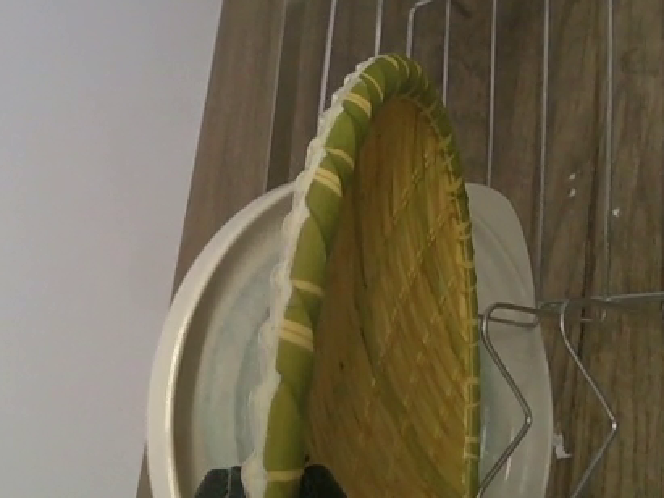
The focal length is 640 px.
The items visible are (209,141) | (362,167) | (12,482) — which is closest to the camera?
(362,167)

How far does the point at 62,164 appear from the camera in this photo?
0.531 m

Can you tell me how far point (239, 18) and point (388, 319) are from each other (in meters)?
0.534

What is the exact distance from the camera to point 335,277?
133 millimetres

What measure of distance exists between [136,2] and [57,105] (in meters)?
0.134

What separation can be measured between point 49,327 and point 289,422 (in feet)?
1.631

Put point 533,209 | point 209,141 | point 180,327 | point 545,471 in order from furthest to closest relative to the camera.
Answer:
point 209,141
point 533,209
point 545,471
point 180,327

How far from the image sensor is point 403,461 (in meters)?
0.162

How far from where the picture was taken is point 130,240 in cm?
57.1

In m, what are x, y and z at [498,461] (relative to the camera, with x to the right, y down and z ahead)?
(0.067, 0.086, 0.261)

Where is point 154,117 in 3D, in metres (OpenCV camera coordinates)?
(-0.170, -0.126, 0.596)

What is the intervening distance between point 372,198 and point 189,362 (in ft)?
0.274

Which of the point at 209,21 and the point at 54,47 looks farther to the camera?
the point at 209,21

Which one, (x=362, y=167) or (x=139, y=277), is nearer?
(x=362, y=167)

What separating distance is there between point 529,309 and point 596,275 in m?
0.039

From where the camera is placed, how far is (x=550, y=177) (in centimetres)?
33.6

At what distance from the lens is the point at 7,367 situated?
489 millimetres

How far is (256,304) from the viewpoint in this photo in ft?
0.697

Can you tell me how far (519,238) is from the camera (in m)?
0.294

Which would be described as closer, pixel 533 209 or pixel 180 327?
pixel 180 327

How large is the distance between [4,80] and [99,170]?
10.7cm

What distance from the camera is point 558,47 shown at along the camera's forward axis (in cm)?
35.1

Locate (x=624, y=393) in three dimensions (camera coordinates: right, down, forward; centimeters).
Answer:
(12.5, 6.3, 28.3)
